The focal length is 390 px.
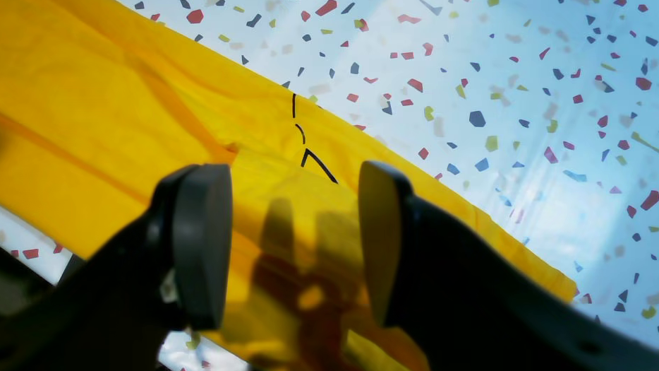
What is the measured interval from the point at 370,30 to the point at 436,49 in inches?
2.37

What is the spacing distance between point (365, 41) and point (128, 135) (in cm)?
21.1

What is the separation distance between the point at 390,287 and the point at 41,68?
322mm

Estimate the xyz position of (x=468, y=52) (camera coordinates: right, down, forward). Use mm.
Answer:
(120, -116, 356)

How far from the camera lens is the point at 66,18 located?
293 millimetres

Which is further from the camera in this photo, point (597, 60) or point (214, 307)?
point (597, 60)

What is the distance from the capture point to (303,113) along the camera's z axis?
311 mm

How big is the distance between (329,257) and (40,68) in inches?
10.36

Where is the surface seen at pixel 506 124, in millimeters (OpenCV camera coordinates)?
(149, -52, 347)

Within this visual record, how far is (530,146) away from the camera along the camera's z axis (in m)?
0.35

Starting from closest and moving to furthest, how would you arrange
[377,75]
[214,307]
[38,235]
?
[214,307] < [38,235] < [377,75]

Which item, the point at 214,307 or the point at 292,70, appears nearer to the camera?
the point at 214,307

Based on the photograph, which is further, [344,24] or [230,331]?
[344,24]

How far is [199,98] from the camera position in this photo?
0.982ft

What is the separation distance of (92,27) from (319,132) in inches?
7.89

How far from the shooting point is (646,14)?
39.9 cm

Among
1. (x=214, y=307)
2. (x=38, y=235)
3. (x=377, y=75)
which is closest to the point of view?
(x=214, y=307)

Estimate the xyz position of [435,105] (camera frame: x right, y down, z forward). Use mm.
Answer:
(89, -67, 341)

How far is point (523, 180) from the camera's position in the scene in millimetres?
339

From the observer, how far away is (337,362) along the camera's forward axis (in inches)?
10.82

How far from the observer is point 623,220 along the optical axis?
0.35m

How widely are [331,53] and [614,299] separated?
0.31 meters

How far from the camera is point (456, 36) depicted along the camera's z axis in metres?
0.36
